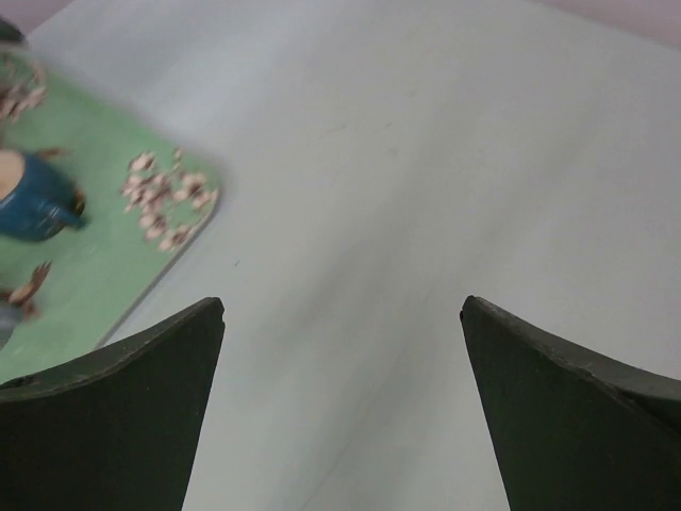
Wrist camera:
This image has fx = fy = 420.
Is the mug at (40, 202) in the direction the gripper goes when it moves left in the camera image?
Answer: Yes
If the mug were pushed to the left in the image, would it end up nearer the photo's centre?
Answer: No
